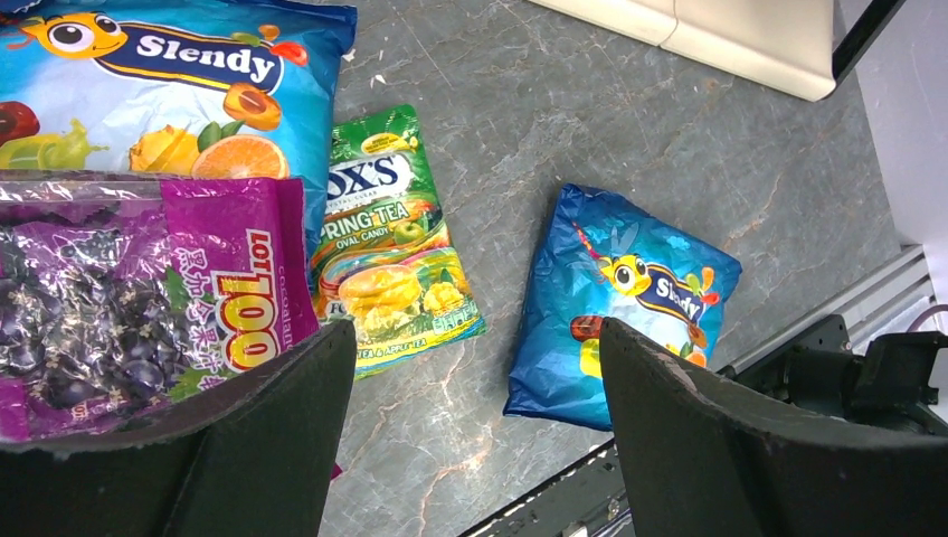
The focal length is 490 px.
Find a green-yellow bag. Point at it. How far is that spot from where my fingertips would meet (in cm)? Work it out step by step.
Where the fingertips would meet: pixel (475, 330), depth ≈ 14.9 cm
Green-yellow bag: pixel (390, 247), depth ≈ 31.3 cm
Forward = object depth - fingertip depth = 31.3 - 14.9 = 16.4 cm
Right of the fingertips ≈ -5.7 cm
Down from the fingertips ≈ -3.3 cm
Total distance = √(forward² + right² + down²) = √(16.4² + (-5.7)² + (-3.3)²) = 17.7 cm
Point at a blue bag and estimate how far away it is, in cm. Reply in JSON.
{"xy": [167, 78], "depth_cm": 24.1}
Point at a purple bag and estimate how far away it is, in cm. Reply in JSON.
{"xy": [123, 291], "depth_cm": 18.1}
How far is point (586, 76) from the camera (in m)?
0.42
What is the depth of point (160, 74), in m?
0.24
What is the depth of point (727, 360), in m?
0.47
